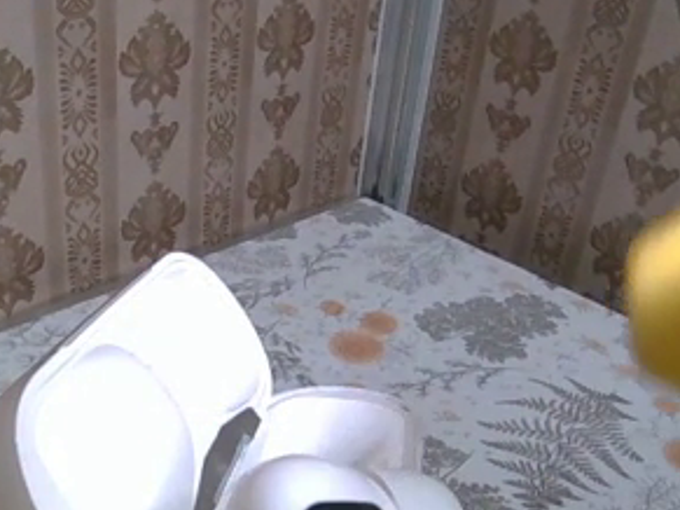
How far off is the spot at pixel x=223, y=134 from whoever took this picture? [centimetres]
Approx. 78.6 cm

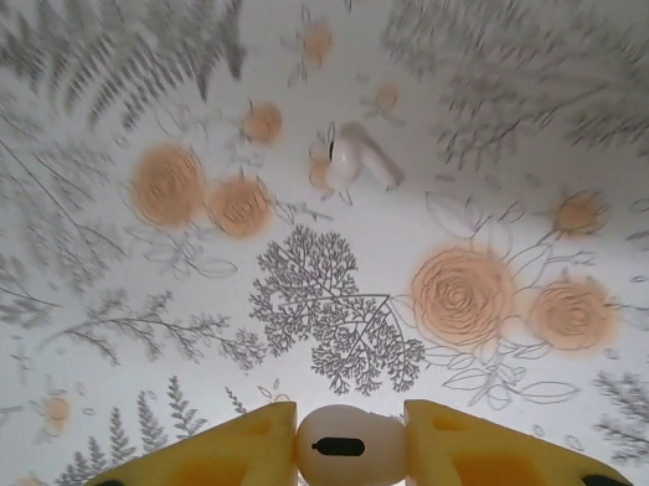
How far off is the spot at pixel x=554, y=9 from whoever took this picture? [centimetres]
Approx. 18.7 cm

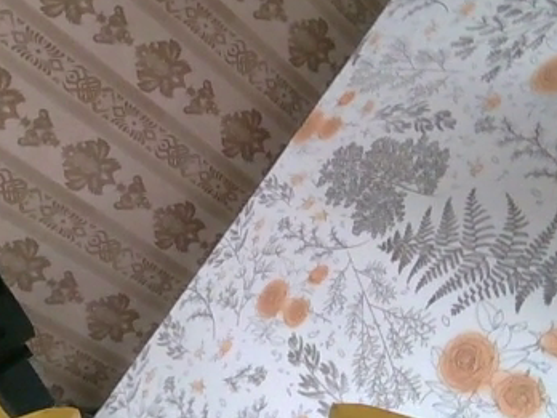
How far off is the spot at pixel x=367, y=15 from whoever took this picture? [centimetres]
Approx. 82.3 cm

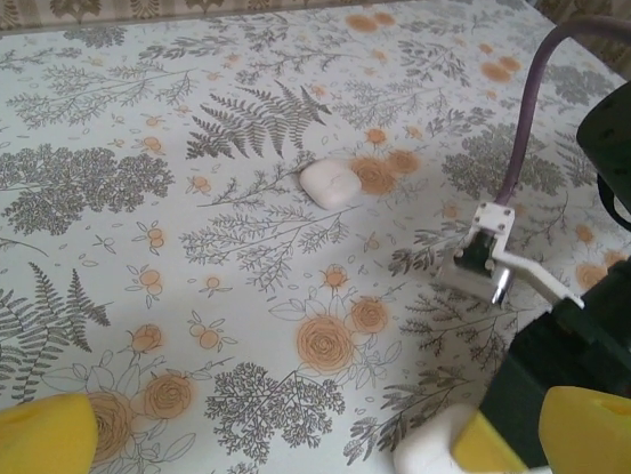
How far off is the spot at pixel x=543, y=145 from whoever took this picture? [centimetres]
Approx. 49.9 cm

